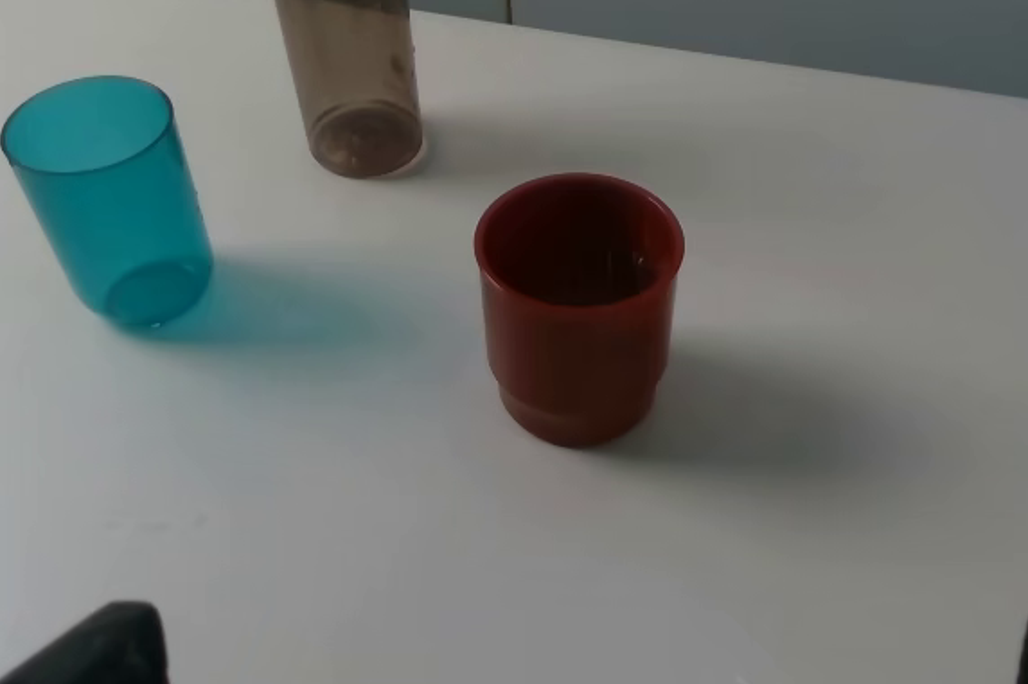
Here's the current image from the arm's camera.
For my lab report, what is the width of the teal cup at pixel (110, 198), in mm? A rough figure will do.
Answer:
64 mm
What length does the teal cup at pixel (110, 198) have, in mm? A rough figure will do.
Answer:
111 mm
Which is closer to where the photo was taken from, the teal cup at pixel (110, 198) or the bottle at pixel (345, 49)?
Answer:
The teal cup
